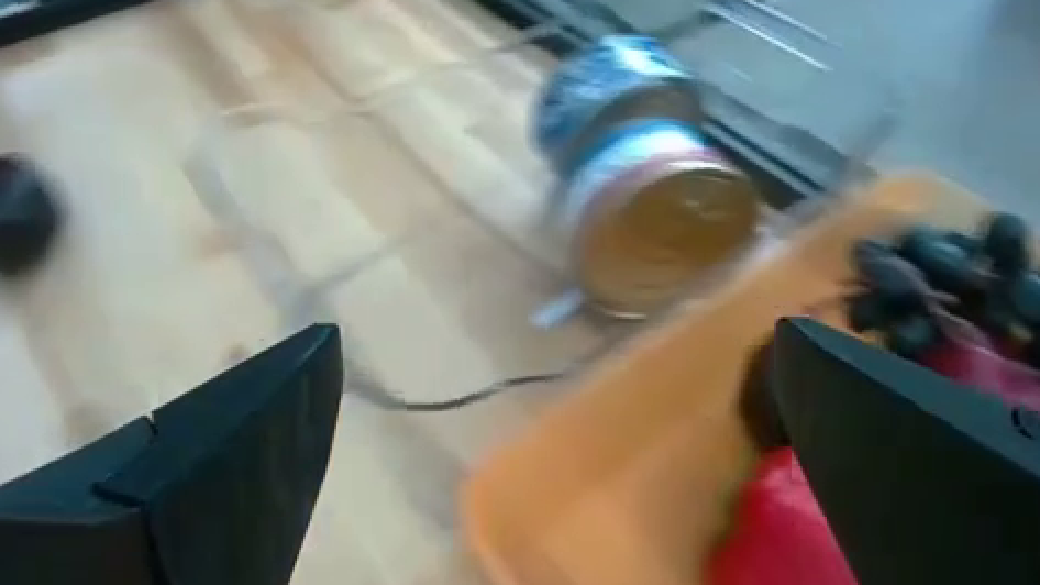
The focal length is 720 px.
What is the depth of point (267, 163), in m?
0.425
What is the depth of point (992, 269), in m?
0.268
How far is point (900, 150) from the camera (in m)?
1.763
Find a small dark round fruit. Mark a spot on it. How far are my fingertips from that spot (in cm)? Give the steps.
Where the fingertips would meet: pixel (576, 360), depth ≈ 10.9 cm
Small dark round fruit: pixel (1005, 229), depth ≈ 26.7 cm
Ahead = object depth - fingertip depth = 26.7 - 10.9 = 15.8 cm
Right of the fingertips ≈ 17.8 cm
Down from the fingertips ≈ -2.2 cm
Distance = sqrt(ahead^2 + right^2 + down^2) = sqrt(15.8^2 + 17.8^2 + (-2.2)^2) = 23.9 cm
